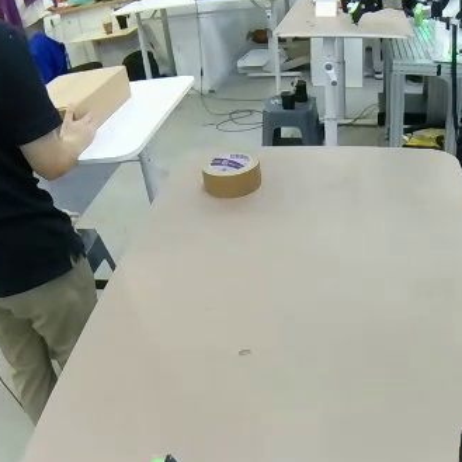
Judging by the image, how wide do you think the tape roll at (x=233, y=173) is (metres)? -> 0.104 metres
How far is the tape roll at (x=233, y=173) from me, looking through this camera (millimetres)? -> 896 millimetres
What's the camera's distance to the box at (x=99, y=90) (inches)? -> 50.6 inches
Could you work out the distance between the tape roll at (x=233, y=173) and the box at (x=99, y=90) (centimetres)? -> 67.6 centimetres
